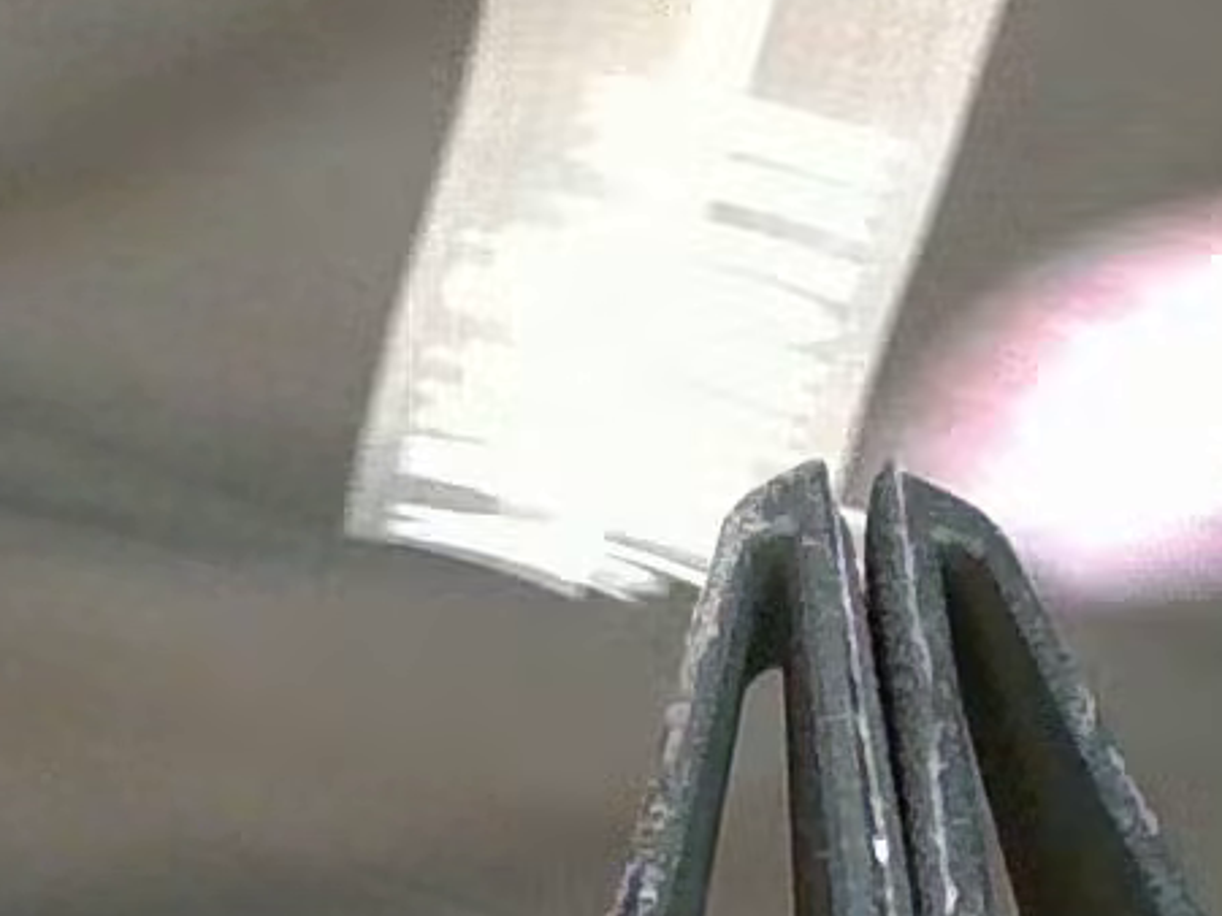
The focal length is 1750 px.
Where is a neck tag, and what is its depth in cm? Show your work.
Pixel: (676, 212)
Endpoints: (438, 168), (904, 292)
Apparent size = √((904 - 438)² + (292 - 168)²) = 482 px
True size ≈ 5.8 cm
Distance = focal length × true size / apparent size = 1750 × 5.8 / 482 = 21.1 cm
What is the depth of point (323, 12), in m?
0.208
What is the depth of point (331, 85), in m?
0.209
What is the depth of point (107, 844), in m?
0.206
